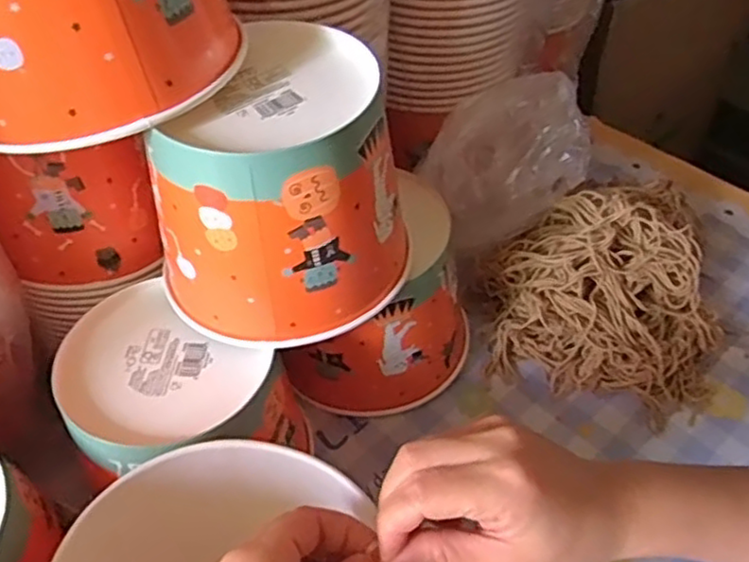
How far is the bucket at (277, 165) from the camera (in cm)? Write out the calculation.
Opposite edges: (277, 20), (275, 348)
True size ≈ 20.0 cm
Apparent size = √((277 − 275)² + (348 − 20)²) = 328 px
Focal length ≈ 670 px
Depth = focal length × true size / apparent size = 670 × 20.0 / 328 = 40.9 cm
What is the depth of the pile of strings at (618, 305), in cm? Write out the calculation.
Opposite edges: (656, 181), (656, 431)
True size ≈ 20.9 cm
Apparent size = 431 − 181 = 250 px
Depth = focal length × true size / apparent size = 670 × 20.9 / 250 = 56.0 cm
